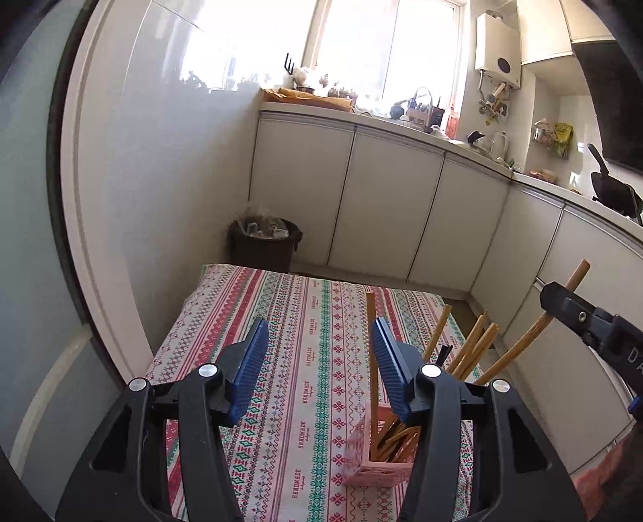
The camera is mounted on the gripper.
<question>Could you estimate how far point (407, 254) is from the camera? Reply in plain English.</question>
<answer>The photo places point (407, 254) at a depth of 112.6 cm.</answer>
<question>Range to point (470, 137)? Reply in plain English.</question>
<answer>In camera coordinates, point (470, 137) has a depth of 100.4 cm.</answer>
<question>Point (402, 356) vs point (412, 217), which is nearer the lens? Reply in plain English.</question>
<answer>In the comparison between point (402, 356) and point (412, 217), the closer to the camera is point (402, 356).</answer>
<question>Estimate depth: point (192, 391). Reply in plain English.</question>
<answer>Looking through the camera, point (192, 391) is about 6.3 cm away.</answer>
<question>So how far is point (192, 391) from point (412, 217)? Reply in plain English.</question>
<answer>The distance from point (192, 391) to point (412, 217) is 110.3 cm.</answer>
<question>Point (344, 237) from point (350, 353), distance? Reply in plain English.</question>
<answer>In the real scene, point (344, 237) and point (350, 353) are separated by 74.6 cm, point to point.</answer>
<question>Is point (350, 353) or point (344, 237) the nearer one? Reply in plain English.</question>
<answer>Of the two, point (350, 353) and point (344, 237), the one nearest the camera is point (350, 353).</answer>
